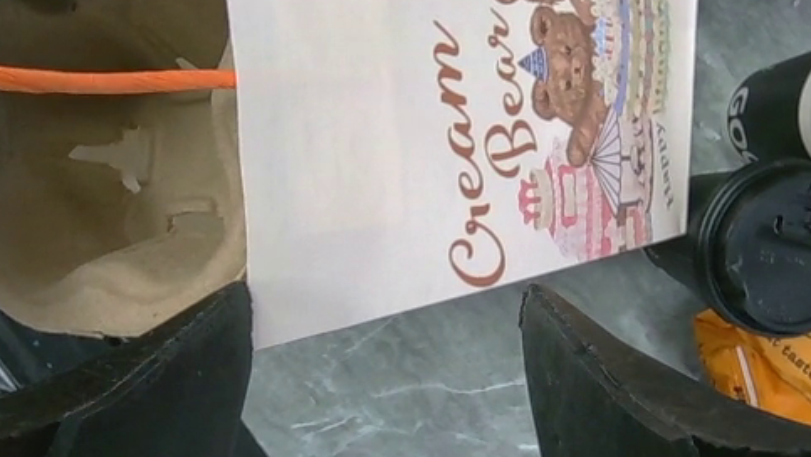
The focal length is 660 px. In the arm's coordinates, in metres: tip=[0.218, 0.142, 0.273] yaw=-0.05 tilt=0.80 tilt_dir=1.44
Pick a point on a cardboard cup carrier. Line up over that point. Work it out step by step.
Cardboard cup carrier: at (104, 215)
Where the gripper would land: (383, 274)
Error right in the picture: about -0.087 m
Error up in the picture: about 0.013 m
Picture right, in the arm's axes = (cos(yaw), sin(yaw)) = (cos(-0.05), sin(-0.05)) = (0.999, -0.050)
Picture up, in the arm's axes = (-sin(yaw), cos(yaw)) = (0.050, 0.999)
Move = error right * picture right + error up * picture up = -0.087 * (0.999, -0.050) + 0.013 * (0.050, 0.999) = (-0.086, 0.017) m
New position = tip + move = (0.218, 0.142) + (-0.086, 0.017) = (0.132, 0.159) m
Length of the move = sqrt((-0.086)^2 + 0.017^2) = 0.088 m
Lined up to begin with (within 0.02 m)? 0.088 >= 0.02, so no
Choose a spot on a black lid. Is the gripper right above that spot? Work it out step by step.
Black lid: at (788, 234)
Where the gripper would land: (383, 274)
Error right in the picture: about 0.193 m
Error up in the picture: about -0.003 m
Picture right, in the arm's axes = (cos(yaw), sin(yaw)) = (cos(-0.05), sin(-0.05)) = (0.999, -0.050)
Picture up, in the arm's axes = (-sin(yaw), cos(yaw)) = (0.050, 0.999)
Move = error right * picture right + error up * picture up = 0.193 * (0.999, -0.050) + (-0.003) * (0.050, 0.999) = (0.193, -0.013) m
New position = tip + move = (0.218, 0.142) + (0.193, -0.013) = (0.411, 0.129) m
Length of the move = sqrt(0.193^2 + (-0.013)^2) = 0.193 m
Lined up (within 0.02 m)? 0.193 >= 0.02, so no
